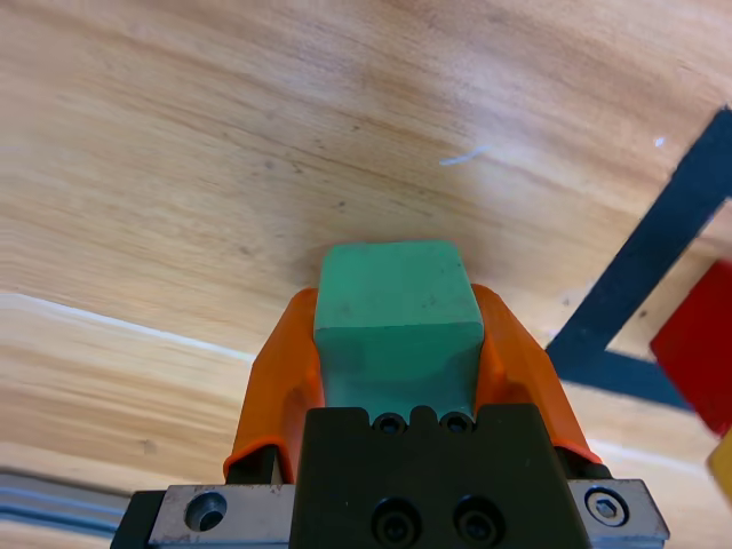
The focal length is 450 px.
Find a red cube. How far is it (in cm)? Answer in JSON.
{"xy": [698, 344], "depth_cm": 14.3}
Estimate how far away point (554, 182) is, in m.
0.131
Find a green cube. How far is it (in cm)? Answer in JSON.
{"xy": [395, 326], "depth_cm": 10.8}
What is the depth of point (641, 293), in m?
0.151
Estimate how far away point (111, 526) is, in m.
0.214
